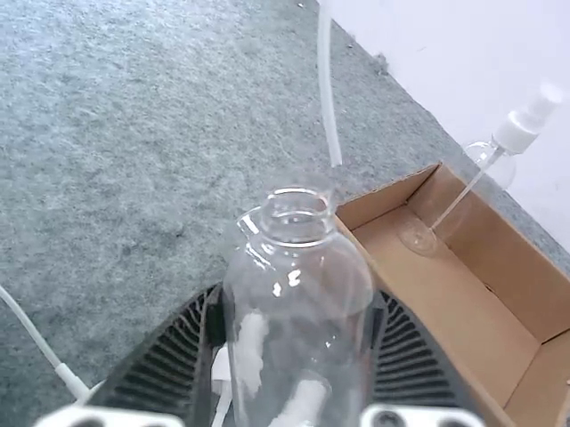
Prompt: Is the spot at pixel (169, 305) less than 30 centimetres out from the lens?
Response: yes

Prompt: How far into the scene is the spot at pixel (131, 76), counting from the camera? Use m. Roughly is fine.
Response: 0.33

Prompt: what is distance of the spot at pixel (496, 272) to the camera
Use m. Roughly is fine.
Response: 0.32

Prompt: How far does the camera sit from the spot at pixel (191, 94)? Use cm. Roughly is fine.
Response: 34

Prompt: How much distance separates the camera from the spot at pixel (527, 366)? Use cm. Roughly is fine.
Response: 28

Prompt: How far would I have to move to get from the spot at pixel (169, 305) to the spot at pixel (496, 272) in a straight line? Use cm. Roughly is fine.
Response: 25

